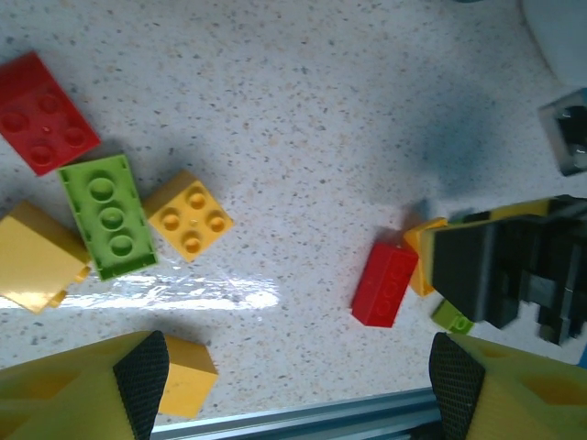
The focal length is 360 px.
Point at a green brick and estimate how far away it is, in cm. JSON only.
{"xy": [105, 202], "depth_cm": 18.2}
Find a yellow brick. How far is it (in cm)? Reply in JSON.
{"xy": [182, 210], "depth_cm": 17.5}
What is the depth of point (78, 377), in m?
0.07
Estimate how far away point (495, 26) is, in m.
0.29
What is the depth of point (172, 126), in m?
0.20
